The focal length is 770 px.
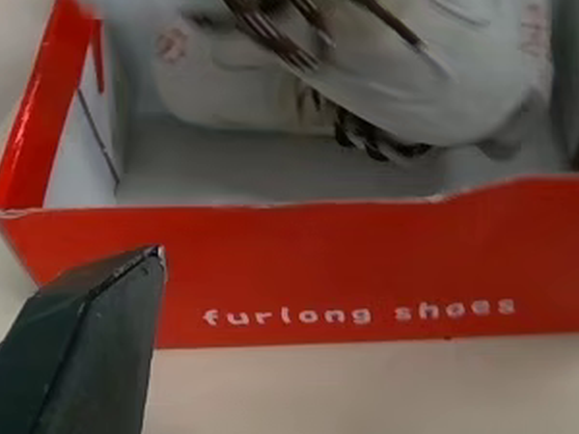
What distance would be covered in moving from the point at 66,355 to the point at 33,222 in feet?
0.43

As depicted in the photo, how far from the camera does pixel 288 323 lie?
0.23m

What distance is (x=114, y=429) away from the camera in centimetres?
8.0

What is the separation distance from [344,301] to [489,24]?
0.291 feet

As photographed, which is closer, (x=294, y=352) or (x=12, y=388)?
(x=12, y=388)

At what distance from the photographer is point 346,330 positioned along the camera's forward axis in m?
0.24

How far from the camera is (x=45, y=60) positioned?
0.745 feet

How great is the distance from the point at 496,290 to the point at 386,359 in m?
0.04

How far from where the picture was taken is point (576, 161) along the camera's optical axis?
0.26m

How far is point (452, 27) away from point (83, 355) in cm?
16.1

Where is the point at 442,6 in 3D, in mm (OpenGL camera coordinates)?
(41, 56, -202)

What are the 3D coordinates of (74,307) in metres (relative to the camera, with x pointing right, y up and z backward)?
(-0.021, -0.009, -0.077)

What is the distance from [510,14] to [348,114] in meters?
0.06

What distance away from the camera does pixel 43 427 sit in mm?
64

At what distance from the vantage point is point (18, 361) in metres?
0.07

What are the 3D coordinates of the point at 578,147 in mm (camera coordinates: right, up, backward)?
(100, 24, -259)

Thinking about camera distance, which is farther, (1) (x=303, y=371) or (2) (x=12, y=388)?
(1) (x=303, y=371)

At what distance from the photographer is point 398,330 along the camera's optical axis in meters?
0.23

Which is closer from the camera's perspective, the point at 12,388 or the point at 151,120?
the point at 12,388

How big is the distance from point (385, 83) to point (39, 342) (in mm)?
155

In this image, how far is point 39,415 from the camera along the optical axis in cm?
6.4
